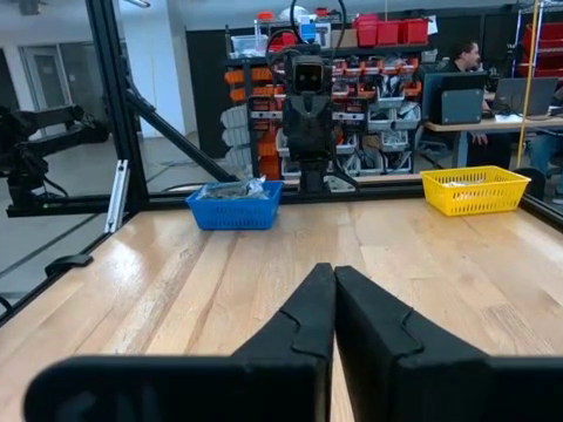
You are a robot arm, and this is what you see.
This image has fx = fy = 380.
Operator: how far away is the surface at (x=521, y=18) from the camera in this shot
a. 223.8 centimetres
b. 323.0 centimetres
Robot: b.
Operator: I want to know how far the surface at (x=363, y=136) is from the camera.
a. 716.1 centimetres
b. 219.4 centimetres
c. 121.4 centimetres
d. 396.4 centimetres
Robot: b.
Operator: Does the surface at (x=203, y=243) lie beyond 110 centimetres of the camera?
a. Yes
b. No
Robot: b.
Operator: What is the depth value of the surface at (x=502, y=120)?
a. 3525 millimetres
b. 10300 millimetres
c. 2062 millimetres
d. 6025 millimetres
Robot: c.
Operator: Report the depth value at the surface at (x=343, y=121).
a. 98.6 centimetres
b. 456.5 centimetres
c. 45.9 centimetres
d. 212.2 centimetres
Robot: d.
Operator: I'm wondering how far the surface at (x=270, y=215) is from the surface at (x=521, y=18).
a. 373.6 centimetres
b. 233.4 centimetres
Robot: a.
